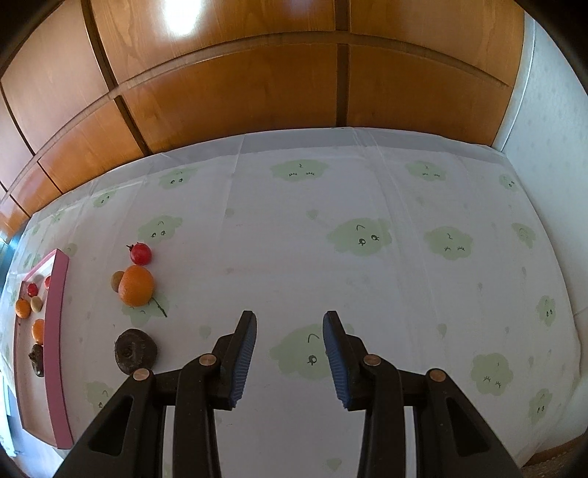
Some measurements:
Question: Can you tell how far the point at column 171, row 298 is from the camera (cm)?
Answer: Around 19.7 cm.

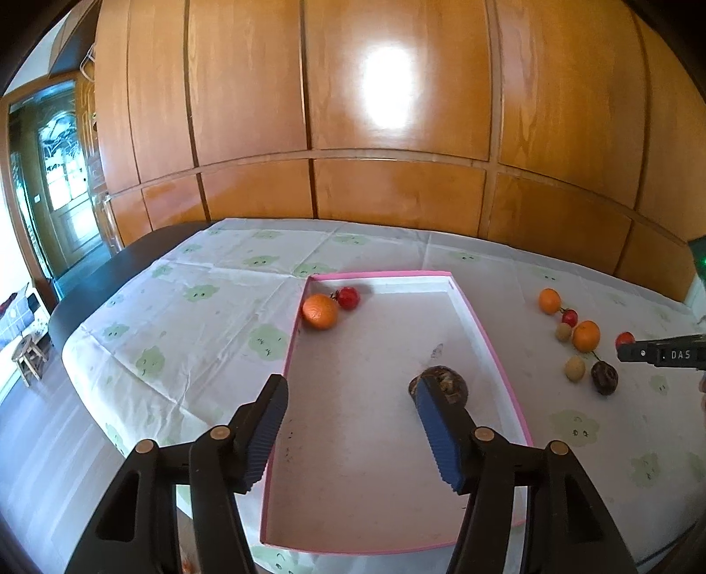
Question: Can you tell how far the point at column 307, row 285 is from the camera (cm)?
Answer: Around 32.9 cm.

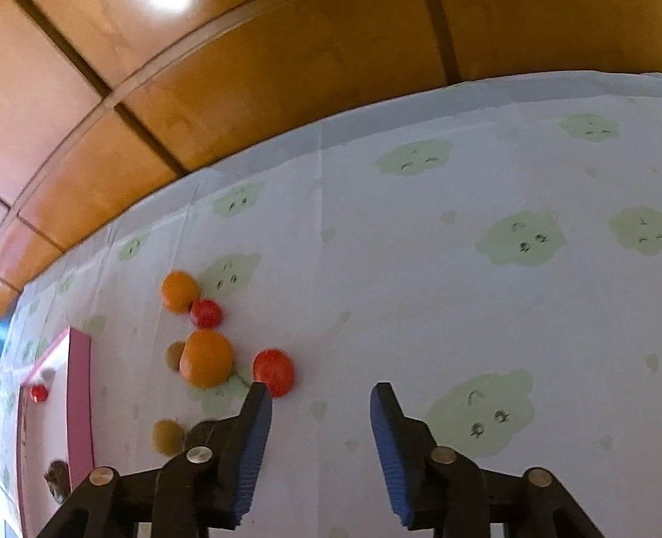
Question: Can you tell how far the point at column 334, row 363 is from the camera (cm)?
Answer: Around 19.8 cm.

